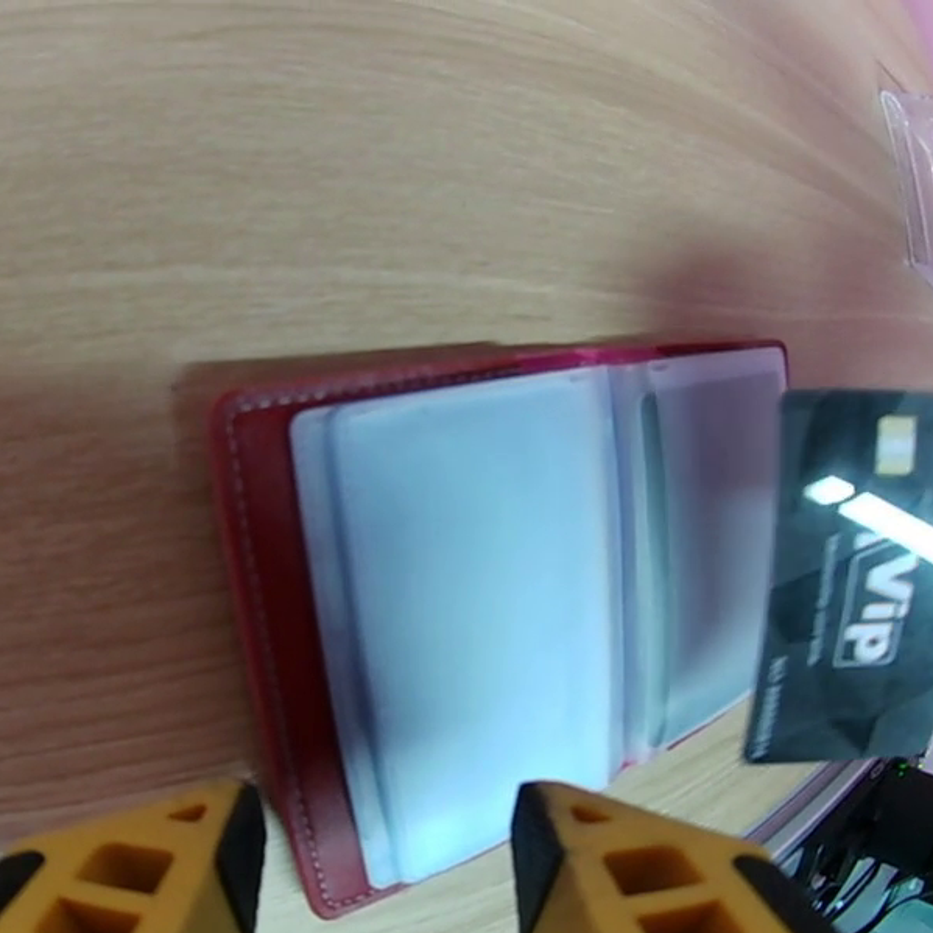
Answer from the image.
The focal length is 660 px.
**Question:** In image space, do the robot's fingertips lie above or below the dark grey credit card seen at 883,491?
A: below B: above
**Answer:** A

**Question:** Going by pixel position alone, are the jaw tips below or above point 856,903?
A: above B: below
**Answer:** A

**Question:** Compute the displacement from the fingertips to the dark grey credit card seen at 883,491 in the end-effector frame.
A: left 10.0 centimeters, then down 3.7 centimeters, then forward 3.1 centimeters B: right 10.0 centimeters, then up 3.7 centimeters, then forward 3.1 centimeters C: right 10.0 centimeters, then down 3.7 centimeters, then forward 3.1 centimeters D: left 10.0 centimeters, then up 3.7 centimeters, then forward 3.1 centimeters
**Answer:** B

